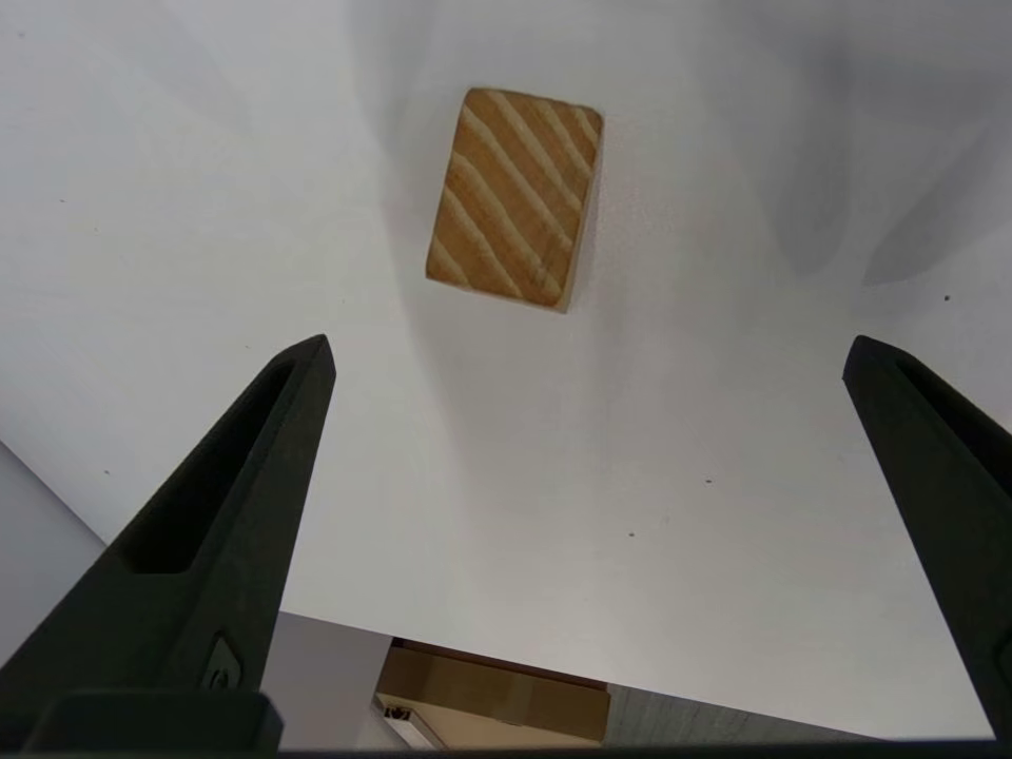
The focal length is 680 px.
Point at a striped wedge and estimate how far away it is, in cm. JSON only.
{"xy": [517, 198], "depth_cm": 12.0}
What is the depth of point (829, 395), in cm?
15.8
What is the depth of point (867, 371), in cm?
11.2
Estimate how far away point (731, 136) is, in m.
0.118
